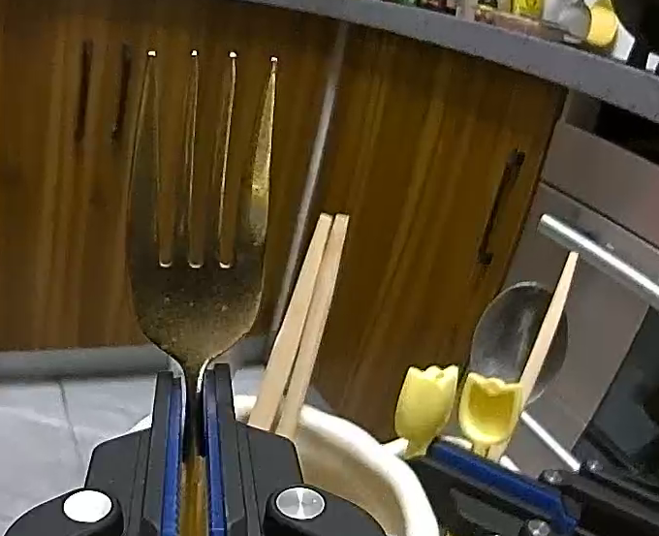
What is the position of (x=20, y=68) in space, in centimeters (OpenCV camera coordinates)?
(-44.0, -29.4, 75.1)

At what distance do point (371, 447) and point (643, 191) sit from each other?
1.774ft

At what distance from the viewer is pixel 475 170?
780 millimetres

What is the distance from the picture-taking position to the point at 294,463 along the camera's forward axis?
0.095 metres

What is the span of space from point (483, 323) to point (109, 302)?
90.9cm

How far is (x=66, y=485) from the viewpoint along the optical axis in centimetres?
87.2

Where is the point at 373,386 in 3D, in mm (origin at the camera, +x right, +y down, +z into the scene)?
(77, 195, 984)

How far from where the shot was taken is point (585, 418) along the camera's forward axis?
64.1cm

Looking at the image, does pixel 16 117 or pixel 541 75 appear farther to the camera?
pixel 16 117

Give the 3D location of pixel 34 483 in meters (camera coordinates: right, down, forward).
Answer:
(-0.467, 0.363, 0.849)

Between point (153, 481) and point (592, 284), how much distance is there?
641 millimetres

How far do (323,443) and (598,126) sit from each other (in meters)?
0.655

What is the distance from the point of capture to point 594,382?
2.076ft

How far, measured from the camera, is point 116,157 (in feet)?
2.960

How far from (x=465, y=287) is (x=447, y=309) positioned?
47mm

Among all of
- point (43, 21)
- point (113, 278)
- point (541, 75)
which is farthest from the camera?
point (113, 278)

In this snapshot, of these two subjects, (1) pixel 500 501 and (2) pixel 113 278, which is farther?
(2) pixel 113 278

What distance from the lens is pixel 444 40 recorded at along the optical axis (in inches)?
30.43

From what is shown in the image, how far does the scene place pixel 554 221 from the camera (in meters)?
0.627

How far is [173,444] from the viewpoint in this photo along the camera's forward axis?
0.094 meters

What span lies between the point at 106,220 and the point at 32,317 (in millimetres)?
228

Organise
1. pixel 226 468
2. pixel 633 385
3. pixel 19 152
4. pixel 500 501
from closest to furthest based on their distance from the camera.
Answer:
pixel 226 468
pixel 500 501
pixel 633 385
pixel 19 152

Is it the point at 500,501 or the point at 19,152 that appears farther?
the point at 19,152
